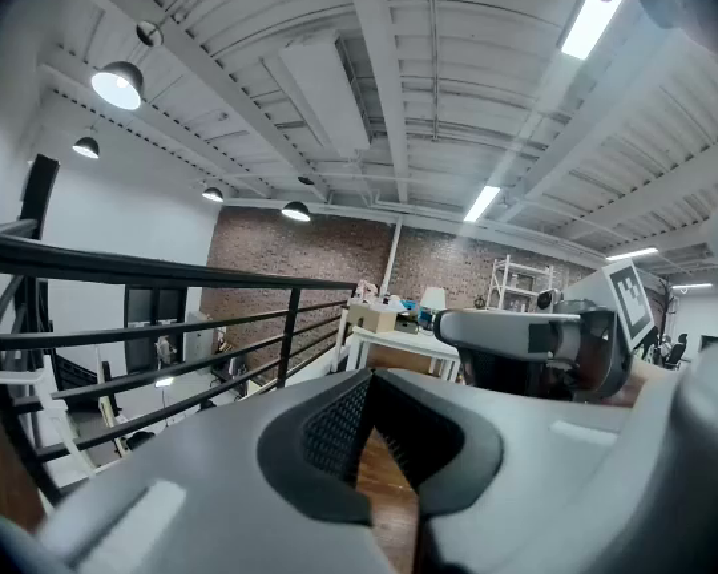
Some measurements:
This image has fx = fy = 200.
Operator: Report the depth value at pixel (278,156). I need it in meters. No need to be exact. Digits only.
Robot: 2.8
Operator: Report the depth value at pixel (233,258). I need it in meters. No need to be exact. Digits only.
Robot: 5.3
Operator: Report the depth value at pixel (532,259). I need it in meters. No need to be exact. Digits only.
Robot: 3.5
Operator: Report the depth value at pixel (349,110). I need it in meters. No need to be exact. Digits only.
Robot: 1.6
Operator: Report the depth value at pixel (270,330). I need it in meters. No need to be exact. Digits only.
Robot: 4.9
Operator: Report the depth value at pixel (489,225). I need it in meters. No need to be exact. Digits only.
Robot: 3.4
Operator: Give me the depth of pixel (371,158). I need it in meters. No need to be exact. Digits only.
Robot: 2.9
